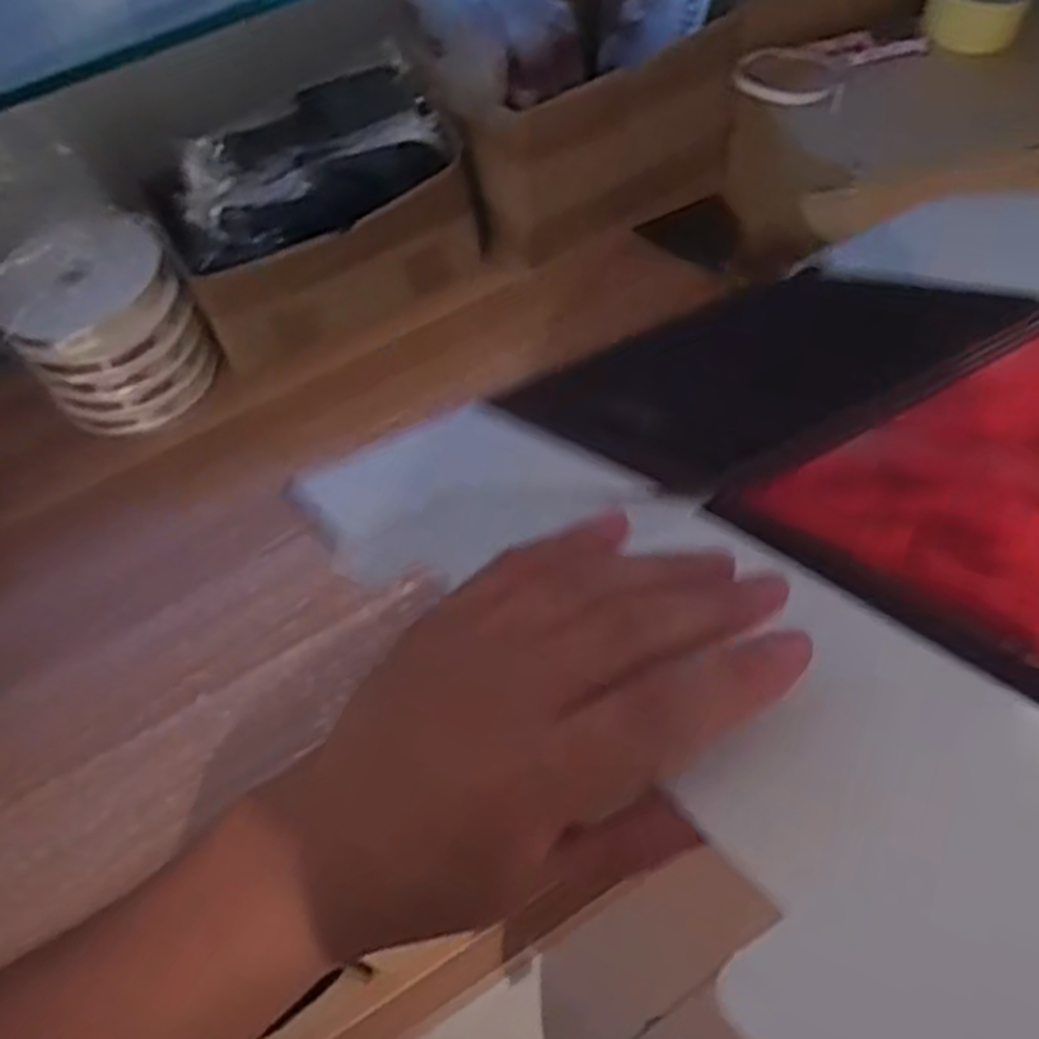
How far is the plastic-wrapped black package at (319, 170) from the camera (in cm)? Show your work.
Endpoints: (167, 231), (432, 111)
Physical size: about 24.8 cm
Apparent size = sqrt((432 - 167)^2 + (231 - 111)^2) = 291 px
Focal length: about 880 px
Distance from the camera = focal length * physical size / apparent size = 880 * 24.8 / 291 = 75.0 cm
